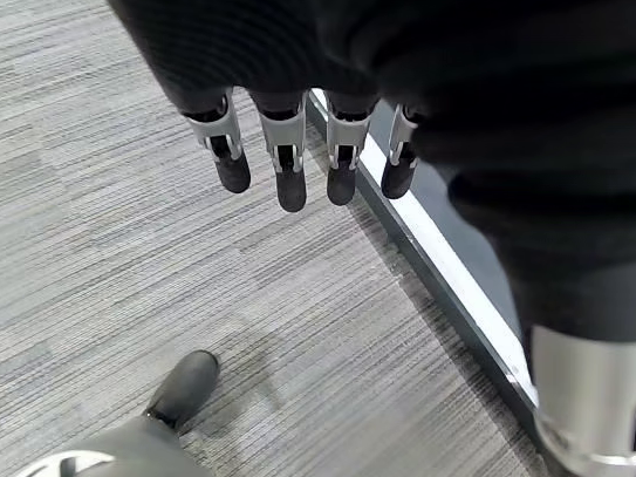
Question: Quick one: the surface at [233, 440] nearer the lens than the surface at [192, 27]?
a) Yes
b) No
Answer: b) No

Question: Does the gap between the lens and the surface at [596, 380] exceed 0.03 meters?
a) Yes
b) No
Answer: a) Yes

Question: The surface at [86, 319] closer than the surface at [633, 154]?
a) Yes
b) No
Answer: b) No

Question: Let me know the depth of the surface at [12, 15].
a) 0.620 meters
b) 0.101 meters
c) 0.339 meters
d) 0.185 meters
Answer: a) 0.620 meters

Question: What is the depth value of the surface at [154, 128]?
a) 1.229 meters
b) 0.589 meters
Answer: b) 0.589 meters

